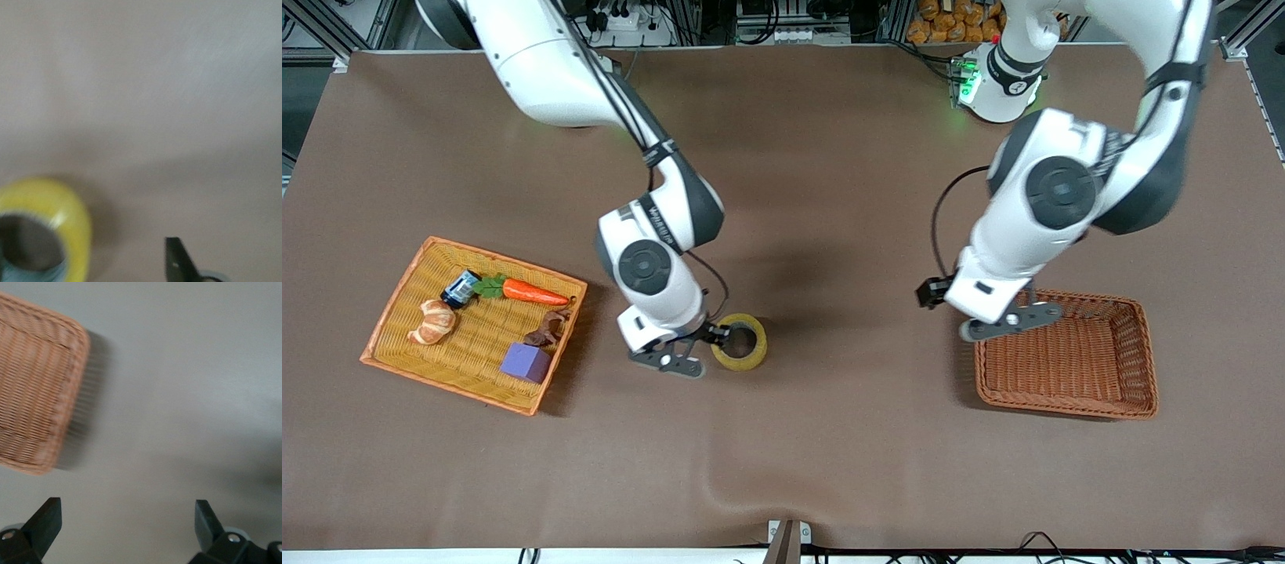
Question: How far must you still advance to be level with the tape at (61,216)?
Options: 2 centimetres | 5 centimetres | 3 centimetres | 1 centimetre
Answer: 5 centimetres

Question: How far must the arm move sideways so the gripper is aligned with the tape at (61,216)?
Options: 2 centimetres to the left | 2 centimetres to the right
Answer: 2 centimetres to the left

